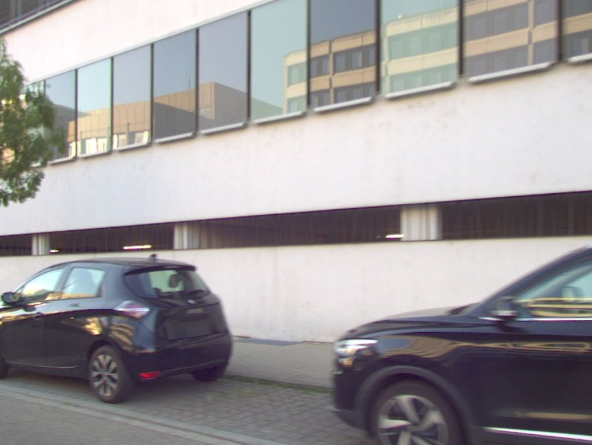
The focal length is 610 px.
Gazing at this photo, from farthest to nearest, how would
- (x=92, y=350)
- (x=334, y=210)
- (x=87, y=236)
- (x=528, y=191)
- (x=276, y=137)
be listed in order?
(x=87, y=236), (x=276, y=137), (x=334, y=210), (x=528, y=191), (x=92, y=350)

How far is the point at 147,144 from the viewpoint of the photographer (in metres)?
13.5

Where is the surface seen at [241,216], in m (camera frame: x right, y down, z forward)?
(-1.08, -0.11, 11.96)

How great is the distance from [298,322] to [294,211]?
1.96 metres

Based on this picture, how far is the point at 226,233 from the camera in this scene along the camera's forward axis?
14.1 m

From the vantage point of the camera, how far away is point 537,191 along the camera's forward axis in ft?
29.2

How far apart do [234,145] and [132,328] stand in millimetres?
6460

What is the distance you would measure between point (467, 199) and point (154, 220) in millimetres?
6912

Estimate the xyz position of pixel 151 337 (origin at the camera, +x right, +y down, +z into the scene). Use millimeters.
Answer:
(-1497, 1156, 6221)

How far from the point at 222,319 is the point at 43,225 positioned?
10514 mm

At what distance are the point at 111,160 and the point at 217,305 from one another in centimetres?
845

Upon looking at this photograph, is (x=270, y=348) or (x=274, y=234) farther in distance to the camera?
(x=274, y=234)

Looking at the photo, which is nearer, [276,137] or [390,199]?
[390,199]

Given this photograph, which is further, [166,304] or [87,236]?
[87,236]

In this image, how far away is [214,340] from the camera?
6.77 metres

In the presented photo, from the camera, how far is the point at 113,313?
6304 millimetres

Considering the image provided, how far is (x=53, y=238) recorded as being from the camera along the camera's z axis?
56.8 ft

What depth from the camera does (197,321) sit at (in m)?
6.74

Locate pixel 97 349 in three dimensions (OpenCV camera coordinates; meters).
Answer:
(-2.26, 1.39, 6.78)

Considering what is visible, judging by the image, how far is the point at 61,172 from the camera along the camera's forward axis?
15.5 meters

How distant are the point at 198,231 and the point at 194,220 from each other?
2.25 feet

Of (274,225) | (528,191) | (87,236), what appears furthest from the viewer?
(87,236)

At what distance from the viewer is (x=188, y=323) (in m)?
6.62
